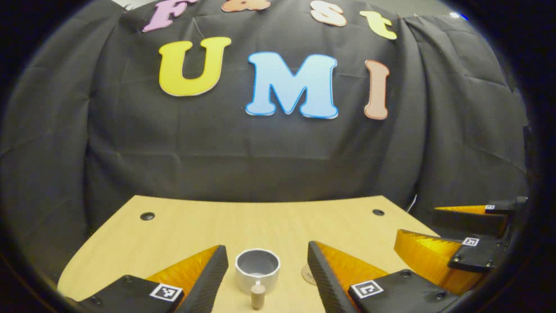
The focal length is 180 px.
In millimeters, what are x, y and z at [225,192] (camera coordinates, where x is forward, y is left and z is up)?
(758, 233, -181)

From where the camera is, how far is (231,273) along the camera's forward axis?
0.349 metres

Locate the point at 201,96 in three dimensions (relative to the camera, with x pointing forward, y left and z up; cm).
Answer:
(65.0, 30.3, 28.3)

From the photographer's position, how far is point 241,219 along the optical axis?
61.6 centimetres

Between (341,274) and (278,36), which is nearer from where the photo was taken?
(341,274)

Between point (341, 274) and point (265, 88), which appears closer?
point (341, 274)

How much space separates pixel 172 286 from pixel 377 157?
0.877 meters

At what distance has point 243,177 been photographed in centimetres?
75.4

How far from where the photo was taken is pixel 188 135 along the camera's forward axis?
2.238 ft

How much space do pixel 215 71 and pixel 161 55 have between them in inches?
11.62

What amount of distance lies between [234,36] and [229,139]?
520mm

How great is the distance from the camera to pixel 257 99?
0.688 metres

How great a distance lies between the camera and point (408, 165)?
78.1 cm

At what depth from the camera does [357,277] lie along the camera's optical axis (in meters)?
0.074

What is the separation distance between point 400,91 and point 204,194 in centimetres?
107.6

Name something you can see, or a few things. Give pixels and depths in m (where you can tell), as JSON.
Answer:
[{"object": "white cylindrical cup", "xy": [257, 269]}, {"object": "pale wooden bench", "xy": [193, 227], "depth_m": 0.523}]

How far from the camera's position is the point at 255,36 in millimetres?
610

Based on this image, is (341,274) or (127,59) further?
(127,59)
